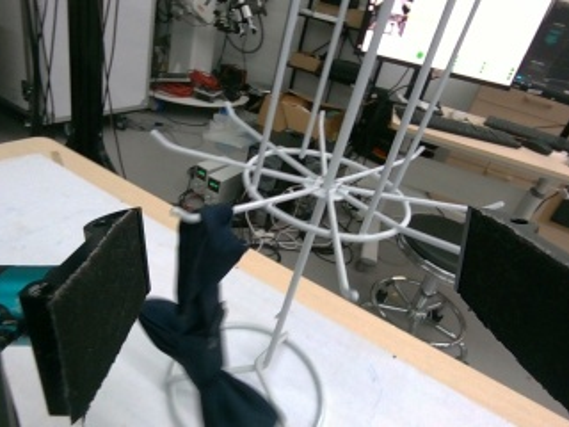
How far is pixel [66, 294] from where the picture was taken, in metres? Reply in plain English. In this image, the depth of pixel [66, 294] is roughly 0.062 m.
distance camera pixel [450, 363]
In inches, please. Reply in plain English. From the viewpoint of this photo, pixel [450, 363] is 17.4 in away.
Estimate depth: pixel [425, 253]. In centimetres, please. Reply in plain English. Looking through the camera, pixel [425, 253] is about 109.3 cm away.
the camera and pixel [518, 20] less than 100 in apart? Yes.
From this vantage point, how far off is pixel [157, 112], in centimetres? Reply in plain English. In camera coordinates, pixel [157, 112] has a depth of 273.3 cm.
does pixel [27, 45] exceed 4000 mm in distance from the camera No.
